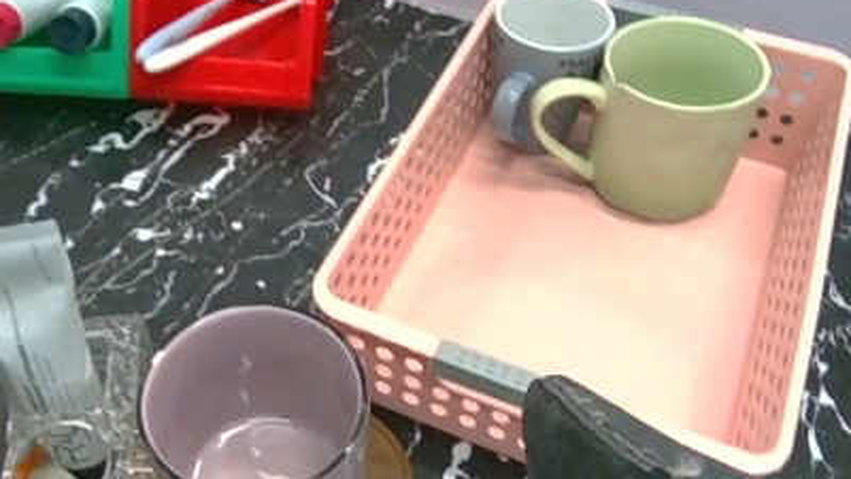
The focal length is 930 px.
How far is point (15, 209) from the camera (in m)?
0.580
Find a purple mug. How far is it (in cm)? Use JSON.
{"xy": [252, 414], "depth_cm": 42.1}
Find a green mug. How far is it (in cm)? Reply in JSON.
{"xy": [698, 75], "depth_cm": 53.4}
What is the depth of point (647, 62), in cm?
53.8
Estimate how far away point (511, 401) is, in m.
0.391
